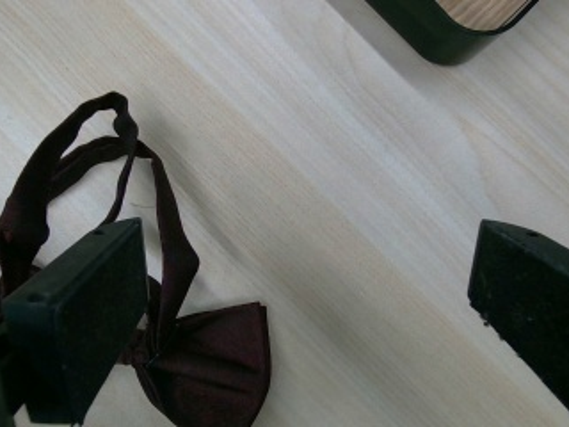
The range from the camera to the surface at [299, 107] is 175 mm.
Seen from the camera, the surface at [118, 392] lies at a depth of 165 mm.
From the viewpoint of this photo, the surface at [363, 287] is 171 mm away.
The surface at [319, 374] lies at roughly 168 mm from the camera.
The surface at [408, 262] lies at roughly 172 mm from the camera.
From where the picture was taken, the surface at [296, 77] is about 176 mm away.
